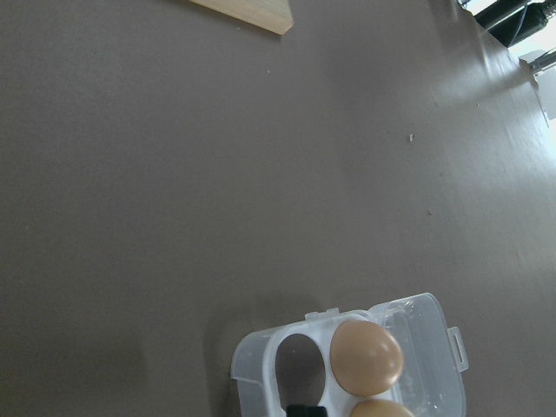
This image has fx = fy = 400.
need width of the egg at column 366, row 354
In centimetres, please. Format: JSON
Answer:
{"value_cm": 4.0}
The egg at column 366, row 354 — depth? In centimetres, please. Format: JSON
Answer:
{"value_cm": 22.5}
